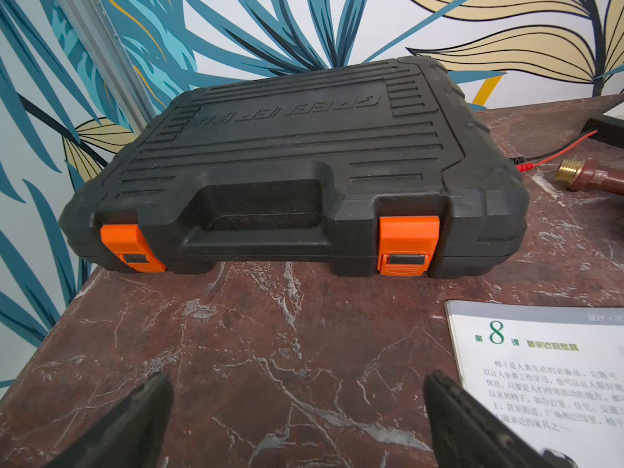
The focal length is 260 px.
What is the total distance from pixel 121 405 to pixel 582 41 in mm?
550

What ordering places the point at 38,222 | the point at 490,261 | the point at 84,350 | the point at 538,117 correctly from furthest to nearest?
1. the point at 538,117
2. the point at 38,222
3. the point at 84,350
4. the point at 490,261

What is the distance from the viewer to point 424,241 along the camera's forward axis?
6.93 inches

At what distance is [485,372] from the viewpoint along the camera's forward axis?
0.170 m

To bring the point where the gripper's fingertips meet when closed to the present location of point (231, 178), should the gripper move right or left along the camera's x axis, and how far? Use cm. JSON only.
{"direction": "left", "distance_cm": 6.3}

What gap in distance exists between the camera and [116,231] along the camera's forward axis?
206 millimetres

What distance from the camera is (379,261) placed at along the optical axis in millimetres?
195

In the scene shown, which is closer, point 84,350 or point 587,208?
point 84,350

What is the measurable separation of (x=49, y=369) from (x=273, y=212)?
0.221m

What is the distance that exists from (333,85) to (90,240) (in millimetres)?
290

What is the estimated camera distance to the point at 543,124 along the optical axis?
33.9cm

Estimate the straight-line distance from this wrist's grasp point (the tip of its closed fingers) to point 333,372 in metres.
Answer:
0.095

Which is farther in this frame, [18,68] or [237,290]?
[18,68]

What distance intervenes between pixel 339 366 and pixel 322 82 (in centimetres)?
29.5

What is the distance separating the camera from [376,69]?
1.056 feet

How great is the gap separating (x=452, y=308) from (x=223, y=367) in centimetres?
17.2

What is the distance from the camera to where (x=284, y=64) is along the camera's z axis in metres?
0.370

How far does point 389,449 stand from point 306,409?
0.051m

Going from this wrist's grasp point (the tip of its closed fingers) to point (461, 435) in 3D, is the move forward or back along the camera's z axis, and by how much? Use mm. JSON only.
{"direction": "back", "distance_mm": 18}

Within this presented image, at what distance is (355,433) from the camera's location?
157mm

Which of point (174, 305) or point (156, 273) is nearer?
point (174, 305)

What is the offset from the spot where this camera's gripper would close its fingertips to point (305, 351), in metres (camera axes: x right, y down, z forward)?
(0.001, 0.030, 0.096)

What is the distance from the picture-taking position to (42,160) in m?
0.278

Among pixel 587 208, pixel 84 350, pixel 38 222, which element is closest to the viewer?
pixel 84 350

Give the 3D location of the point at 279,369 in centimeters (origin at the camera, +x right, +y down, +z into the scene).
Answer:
(-2.4, 8.9, 18.5)

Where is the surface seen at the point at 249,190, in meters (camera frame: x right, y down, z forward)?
(-0.053, -0.035, 0.217)

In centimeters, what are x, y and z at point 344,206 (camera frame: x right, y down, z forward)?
(2.1, -1.7, 17.5)
